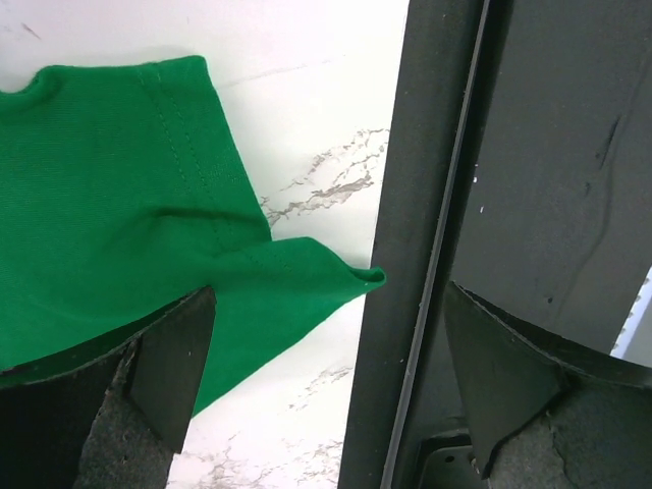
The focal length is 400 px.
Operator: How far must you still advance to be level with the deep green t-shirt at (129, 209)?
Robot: Roughly 2.4 centimetres
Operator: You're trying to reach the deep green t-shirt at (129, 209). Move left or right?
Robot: Left
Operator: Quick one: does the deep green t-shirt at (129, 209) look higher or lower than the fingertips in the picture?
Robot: Higher
